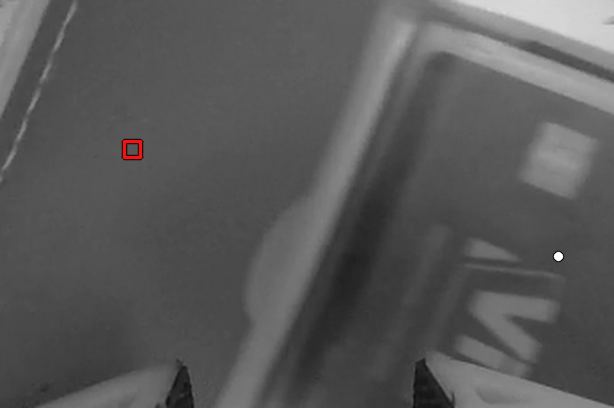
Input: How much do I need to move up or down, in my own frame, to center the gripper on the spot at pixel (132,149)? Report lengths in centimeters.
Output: Up 3.6 cm.
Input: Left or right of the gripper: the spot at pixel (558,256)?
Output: Right.
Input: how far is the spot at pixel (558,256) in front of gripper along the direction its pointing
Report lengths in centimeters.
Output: ~2.6 cm.
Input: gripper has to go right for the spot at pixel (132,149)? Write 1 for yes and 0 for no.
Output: 0
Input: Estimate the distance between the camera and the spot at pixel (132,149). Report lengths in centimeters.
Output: ~8.0 cm.
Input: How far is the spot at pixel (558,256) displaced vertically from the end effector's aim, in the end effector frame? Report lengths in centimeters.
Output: Up 0.4 cm.
